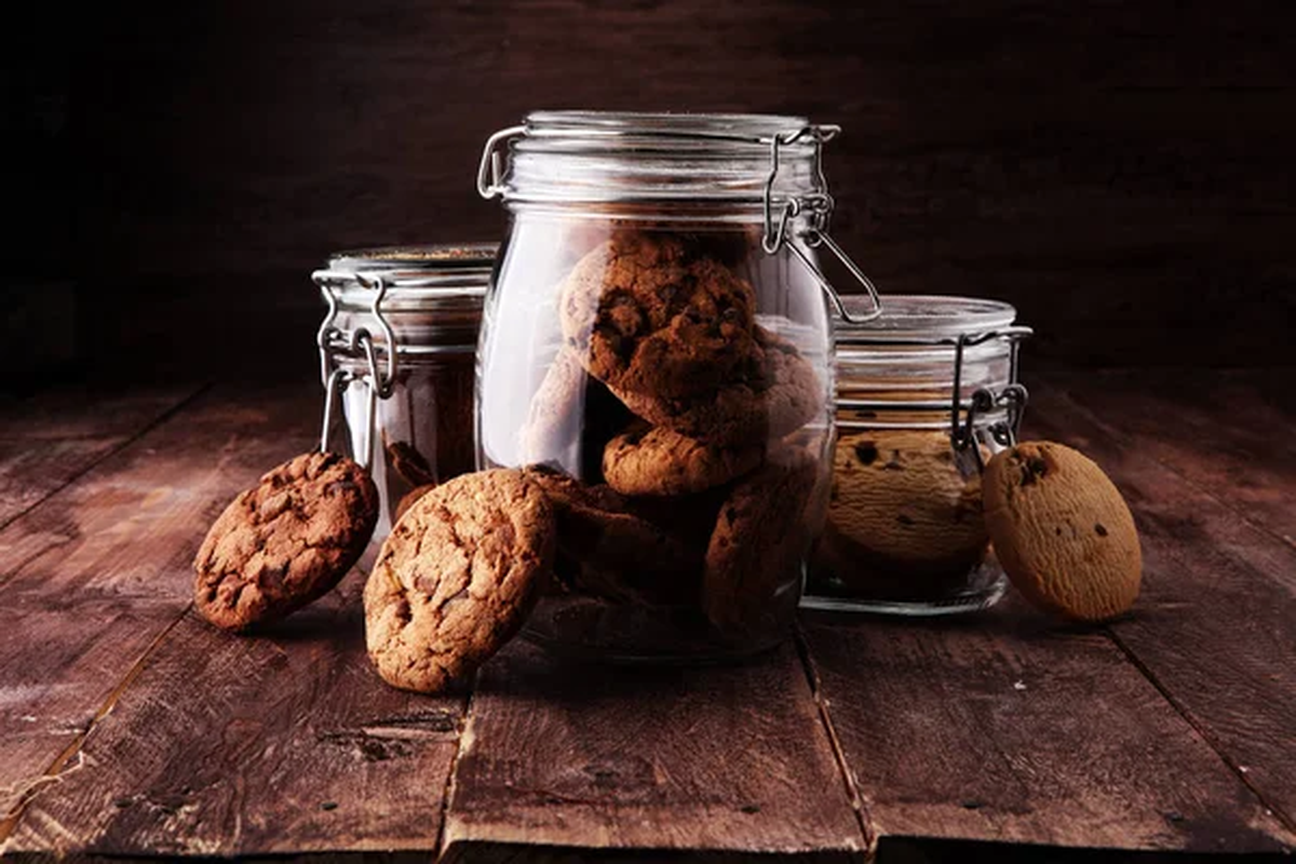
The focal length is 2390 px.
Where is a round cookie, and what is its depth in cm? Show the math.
Location: (456, 577)
Endpoints: (387, 681), (525, 478)
Span in pixels = √((525 − 387)² + (681 − 478)²) = 245 px
Real span ≈ 6.8 cm
Distance = focal length × real span ÷ span in pixels = 2390 × 6.8 ÷ 245 = 66.3 cm
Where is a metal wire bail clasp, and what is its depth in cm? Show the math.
Location: (815, 214)
Endpoints: (783, 132), (849, 322)
Span in pixels = √((849 − 783)² + (322 − 132)²) = 201 px
Real span ≈ 6.0 cm
Distance = focal length × real span ÷ span in pixels = 2390 × 6.0 ÷ 201 = 71.3 cm
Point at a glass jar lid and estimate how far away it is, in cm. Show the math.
Location: (653, 158)
Endpoints: (484, 163), (817, 158)
Span in pixels = √((817 − 484)² + (163 − 158)²) = 333 px
Real span ≈ 9.5 cm
Distance = focal length × real span ÷ span in pixels = 2390 × 9.5 ÷ 333 = 68.2 cm
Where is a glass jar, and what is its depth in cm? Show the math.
Location: (664, 372)
Endpoints: (646, 117), (677, 657)
Span in pixels = √((677 − 646)² + (657 − 117)²) = 541 px
Real span ≈ 15.4 cm
Distance = focal length × real span ÷ span in pixels = 2390 × 15.4 ÷ 541 = 68.0 cm
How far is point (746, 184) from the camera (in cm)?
68.7
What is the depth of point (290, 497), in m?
0.731
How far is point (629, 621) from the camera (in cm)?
69.3
